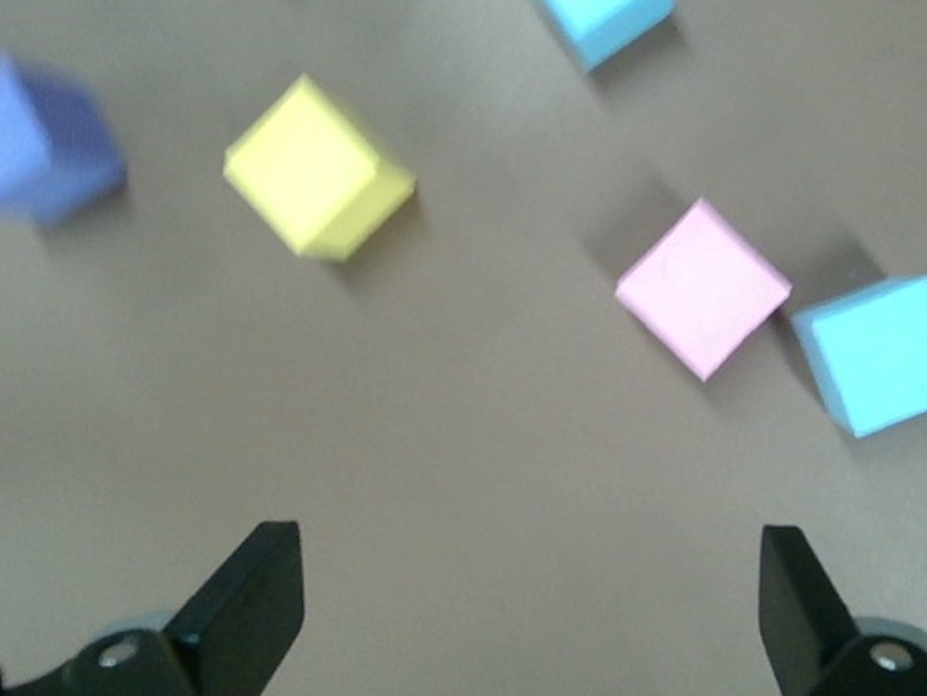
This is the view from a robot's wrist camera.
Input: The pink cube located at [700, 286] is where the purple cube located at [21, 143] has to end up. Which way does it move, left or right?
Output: Right.
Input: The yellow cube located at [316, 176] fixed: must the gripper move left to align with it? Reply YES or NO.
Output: YES.
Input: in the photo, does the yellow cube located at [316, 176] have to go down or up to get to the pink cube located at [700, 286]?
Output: Down.
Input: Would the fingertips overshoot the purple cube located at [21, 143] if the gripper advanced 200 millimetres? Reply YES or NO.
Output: NO.
